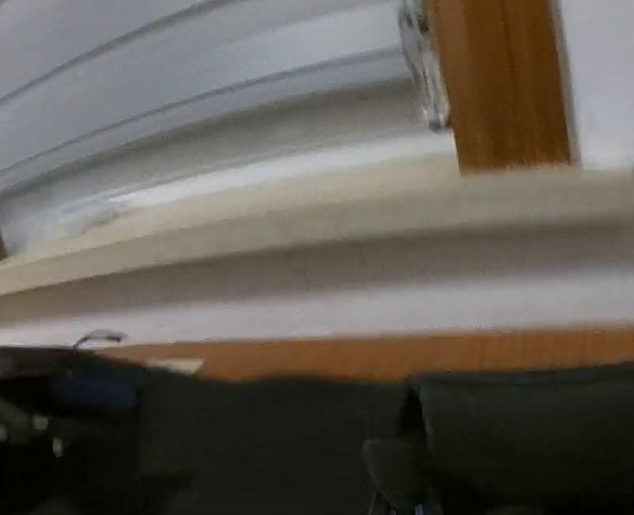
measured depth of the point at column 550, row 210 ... 0.31 metres
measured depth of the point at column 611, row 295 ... 0.31 metres
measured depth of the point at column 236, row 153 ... 0.46 metres
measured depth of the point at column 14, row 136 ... 0.52 metres
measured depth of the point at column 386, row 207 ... 0.34 metres
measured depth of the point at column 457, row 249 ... 0.34 metres
